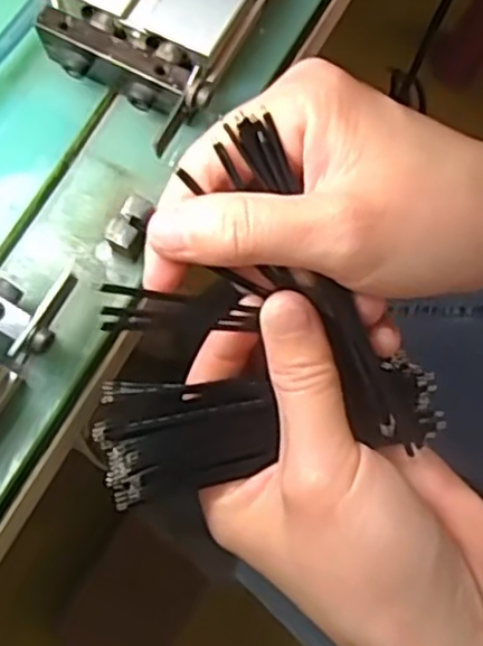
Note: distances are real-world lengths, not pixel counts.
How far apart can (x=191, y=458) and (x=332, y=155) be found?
96 millimetres

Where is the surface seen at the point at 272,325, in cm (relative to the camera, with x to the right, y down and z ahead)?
(0.8, 0.0, 21.1)

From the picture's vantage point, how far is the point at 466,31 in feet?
3.562

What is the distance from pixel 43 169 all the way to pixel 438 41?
1.014m

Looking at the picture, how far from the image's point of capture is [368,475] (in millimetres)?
207

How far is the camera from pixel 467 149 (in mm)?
203

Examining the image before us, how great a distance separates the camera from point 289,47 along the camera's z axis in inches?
9.46

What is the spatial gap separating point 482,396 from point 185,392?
0.804 feet

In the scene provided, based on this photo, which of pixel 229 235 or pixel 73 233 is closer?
pixel 229 235

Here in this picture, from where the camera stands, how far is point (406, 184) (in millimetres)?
193

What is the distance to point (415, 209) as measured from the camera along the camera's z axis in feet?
0.633

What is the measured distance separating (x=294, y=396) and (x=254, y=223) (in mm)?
51

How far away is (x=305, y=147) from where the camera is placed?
0.202m

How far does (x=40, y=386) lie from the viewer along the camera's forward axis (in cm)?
21.2

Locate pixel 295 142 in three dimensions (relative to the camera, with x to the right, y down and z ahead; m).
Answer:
(0.015, -0.050, 0.202)

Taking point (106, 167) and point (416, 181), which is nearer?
point (416, 181)

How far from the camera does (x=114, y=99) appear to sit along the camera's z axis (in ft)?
0.758

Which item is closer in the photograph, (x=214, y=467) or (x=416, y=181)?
(x=416, y=181)

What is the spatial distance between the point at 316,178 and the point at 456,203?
3.7 cm

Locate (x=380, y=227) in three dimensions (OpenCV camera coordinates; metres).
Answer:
(0.035, -0.024, 0.190)

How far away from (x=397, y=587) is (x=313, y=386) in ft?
0.172
